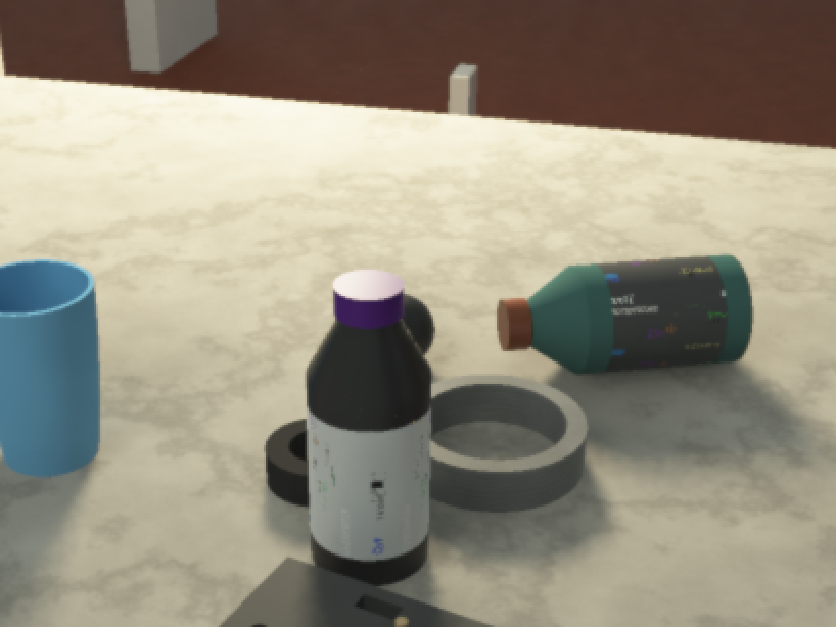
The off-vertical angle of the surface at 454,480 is 0°.
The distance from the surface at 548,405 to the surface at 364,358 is 179 mm.
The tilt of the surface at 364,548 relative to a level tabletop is 90°.
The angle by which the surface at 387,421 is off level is 90°.
